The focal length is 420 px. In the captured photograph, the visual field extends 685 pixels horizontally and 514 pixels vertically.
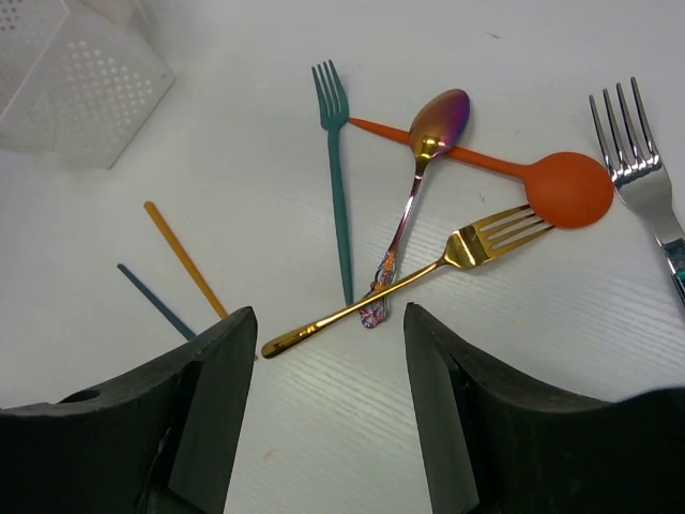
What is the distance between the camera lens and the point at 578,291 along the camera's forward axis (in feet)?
0.737

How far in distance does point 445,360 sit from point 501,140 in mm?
200

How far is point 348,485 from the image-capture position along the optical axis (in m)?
0.267

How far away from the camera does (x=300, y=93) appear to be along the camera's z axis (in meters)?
0.328

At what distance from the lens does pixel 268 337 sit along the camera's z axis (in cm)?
31.0

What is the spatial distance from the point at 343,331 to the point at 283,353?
5.1cm

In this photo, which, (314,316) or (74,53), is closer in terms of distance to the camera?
(314,316)

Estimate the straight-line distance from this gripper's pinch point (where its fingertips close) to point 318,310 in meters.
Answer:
0.146

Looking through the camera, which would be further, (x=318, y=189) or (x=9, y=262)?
(x=9, y=262)

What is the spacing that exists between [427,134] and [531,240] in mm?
89

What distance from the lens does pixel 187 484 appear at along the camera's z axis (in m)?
0.084

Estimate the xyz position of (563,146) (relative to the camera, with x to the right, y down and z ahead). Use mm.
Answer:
(124, -65, 238)

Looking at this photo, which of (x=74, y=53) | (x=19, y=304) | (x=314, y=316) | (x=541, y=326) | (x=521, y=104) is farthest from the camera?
(x=19, y=304)

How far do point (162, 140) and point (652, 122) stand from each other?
0.377 metres

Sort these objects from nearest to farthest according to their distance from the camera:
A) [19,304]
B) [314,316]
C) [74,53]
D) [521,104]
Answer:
[521,104] < [314,316] < [74,53] < [19,304]

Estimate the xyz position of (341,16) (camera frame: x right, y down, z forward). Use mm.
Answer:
(-2, -186, 320)

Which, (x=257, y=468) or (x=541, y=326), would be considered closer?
(x=541, y=326)

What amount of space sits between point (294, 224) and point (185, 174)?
130 mm

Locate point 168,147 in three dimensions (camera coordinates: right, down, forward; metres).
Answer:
(-0.162, -0.104, 0.388)

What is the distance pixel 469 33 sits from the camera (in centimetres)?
27.2

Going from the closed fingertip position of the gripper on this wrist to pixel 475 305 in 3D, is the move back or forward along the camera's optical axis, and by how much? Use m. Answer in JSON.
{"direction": "forward", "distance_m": 0.098}

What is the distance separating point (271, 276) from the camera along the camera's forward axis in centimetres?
31.6

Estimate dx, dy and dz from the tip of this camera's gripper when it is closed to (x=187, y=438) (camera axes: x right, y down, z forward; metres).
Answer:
(-0.026, 0.017, -0.065)

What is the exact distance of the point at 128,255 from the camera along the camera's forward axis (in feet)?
1.283

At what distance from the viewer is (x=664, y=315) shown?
207 mm

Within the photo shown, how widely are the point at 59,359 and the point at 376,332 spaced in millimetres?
341

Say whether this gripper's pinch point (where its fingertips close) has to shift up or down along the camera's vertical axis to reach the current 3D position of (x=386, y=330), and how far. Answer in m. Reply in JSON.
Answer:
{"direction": "down", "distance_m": 0.025}
